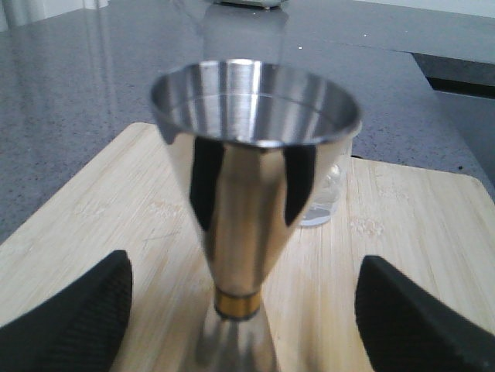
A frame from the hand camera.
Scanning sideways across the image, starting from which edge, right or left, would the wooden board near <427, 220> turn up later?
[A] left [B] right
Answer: A
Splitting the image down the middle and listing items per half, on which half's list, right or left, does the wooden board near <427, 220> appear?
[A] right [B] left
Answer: A
